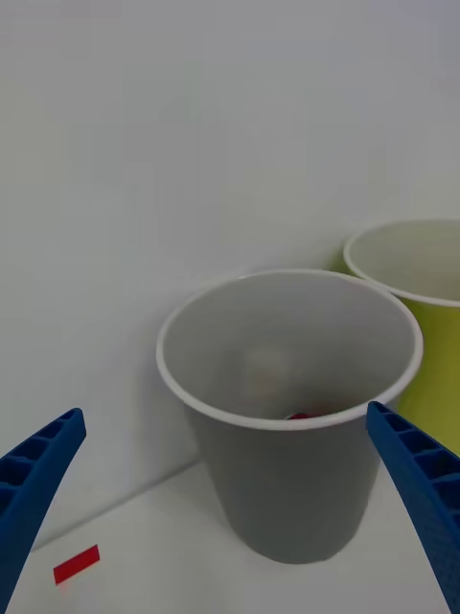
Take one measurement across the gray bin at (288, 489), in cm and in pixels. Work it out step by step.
True size ≈ 26.2 cm
Edges: (227, 517), (318, 271)
Size in pixels = √((318 - 227)² + (517 - 271)²) = 262 px
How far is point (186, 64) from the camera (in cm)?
29.6
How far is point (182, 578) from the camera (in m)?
0.360
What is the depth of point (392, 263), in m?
0.470
